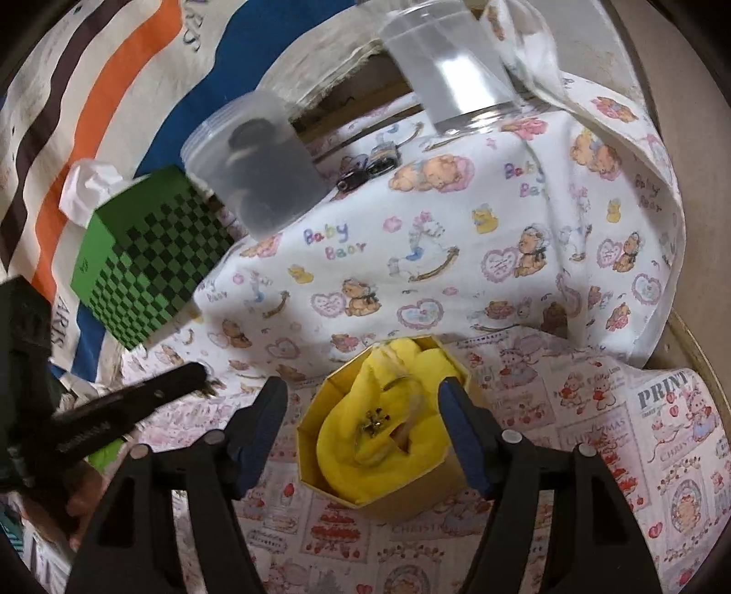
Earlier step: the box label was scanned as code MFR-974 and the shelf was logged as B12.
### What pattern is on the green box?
The green box has a dark checkered pattern.

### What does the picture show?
A black gripper reaches toward an open box holding a bundle of cloth, with plastic containers and another box nearby on printed fabric.

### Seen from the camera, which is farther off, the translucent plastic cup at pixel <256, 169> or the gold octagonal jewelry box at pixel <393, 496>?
The translucent plastic cup.

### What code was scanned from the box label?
The scanned code was MFR-974.

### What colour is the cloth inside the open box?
The cloth inside the open box is yellow.

